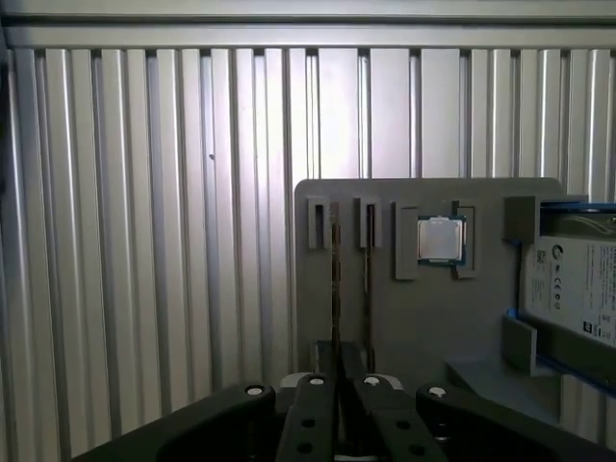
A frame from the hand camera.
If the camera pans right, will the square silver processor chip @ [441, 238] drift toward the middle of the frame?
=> yes
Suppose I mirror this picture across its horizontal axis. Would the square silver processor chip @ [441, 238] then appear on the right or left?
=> right
